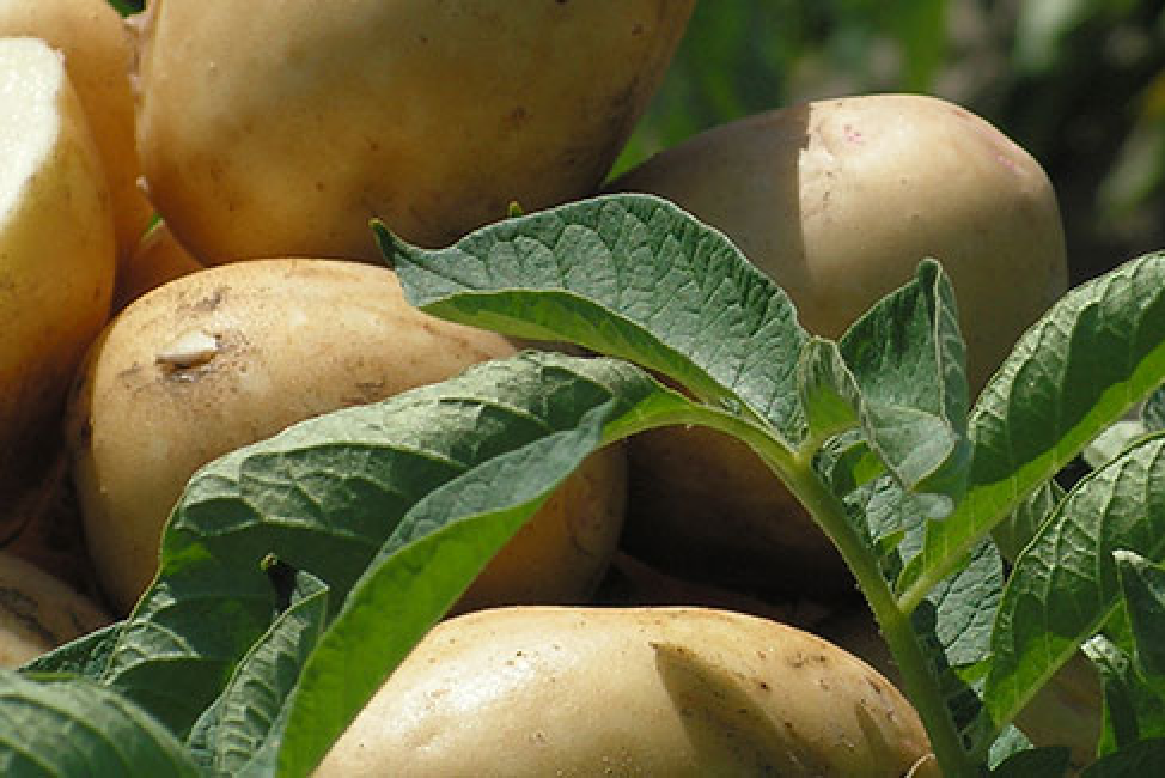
Question: Camera distance of the green potato plant leaf located at [348, 506]?
Answer: 15.5 in

Question: Based on this photo, what's the distance between the point at [479, 53] and the green potato plant leaf located at [348, 506]?
Answer: 5.0 in

Question: How distant is the point at [1005, 290] from the yellow potato located at [285, 379]?
Answer: 4.2 in

Question: What distance separates the point at [214, 321] from the point at [627, 245]?
Answer: 3.6 in

Question: Compared with the point at [214, 321], is the point at [627, 245] farther from the camera?
Answer: no

Question: From where this photo was taken, how far away is the yellow potato located at [285, 379]?
Answer: 19.0 in

Question: The point at [1005, 290] is how far from the camera?
Answer: 20.4 in

